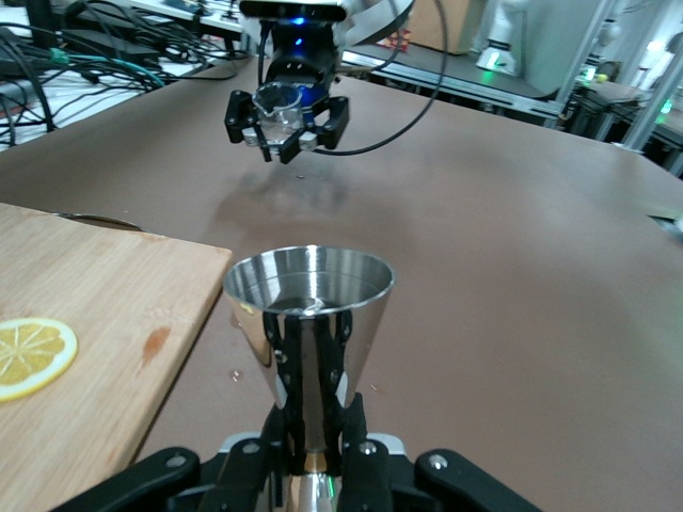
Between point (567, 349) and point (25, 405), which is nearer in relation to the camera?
point (25, 405)

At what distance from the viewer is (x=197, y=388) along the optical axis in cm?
26.1

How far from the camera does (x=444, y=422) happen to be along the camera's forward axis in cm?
27.9

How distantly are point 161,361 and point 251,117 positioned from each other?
264 mm

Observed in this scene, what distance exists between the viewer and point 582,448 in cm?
28.5

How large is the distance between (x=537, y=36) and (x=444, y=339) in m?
2.26

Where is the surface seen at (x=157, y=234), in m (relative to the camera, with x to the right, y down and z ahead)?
(-0.177, -0.025, 0.387)

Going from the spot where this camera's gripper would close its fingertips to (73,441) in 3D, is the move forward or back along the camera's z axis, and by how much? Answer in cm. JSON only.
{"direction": "forward", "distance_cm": 3.9}

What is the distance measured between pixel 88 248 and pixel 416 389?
27.8cm

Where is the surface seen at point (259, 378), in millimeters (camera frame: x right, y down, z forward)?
(-57, 79, 278)

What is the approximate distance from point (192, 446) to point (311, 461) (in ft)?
0.45

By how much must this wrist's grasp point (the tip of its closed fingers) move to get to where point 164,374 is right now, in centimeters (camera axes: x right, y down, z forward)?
(-9.7, 0.6, 8.1)

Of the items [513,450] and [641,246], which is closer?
[513,450]

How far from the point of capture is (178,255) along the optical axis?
34.0cm

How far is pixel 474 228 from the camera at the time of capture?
0.54 meters

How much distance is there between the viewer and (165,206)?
430 mm

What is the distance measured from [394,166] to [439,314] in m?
0.36

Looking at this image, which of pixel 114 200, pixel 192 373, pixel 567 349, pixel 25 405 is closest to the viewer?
pixel 25 405

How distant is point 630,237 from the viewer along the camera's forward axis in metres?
0.63

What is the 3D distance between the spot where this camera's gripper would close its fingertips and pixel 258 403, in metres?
0.11

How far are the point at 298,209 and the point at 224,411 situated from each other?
0.912 ft

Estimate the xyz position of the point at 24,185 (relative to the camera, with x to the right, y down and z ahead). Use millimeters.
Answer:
(-321, -75, 409)

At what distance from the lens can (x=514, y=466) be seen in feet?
0.86

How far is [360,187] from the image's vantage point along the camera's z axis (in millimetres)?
574

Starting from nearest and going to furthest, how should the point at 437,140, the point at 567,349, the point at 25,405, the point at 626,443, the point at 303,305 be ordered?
the point at 303,305 → the point at 25,405 → the point at 626,443 → the point at 567,349 → the point at 437,140

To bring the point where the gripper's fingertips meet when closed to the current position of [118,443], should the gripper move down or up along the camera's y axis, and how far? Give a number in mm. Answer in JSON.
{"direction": "down", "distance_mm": 30}

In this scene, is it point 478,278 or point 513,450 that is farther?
point 478,278
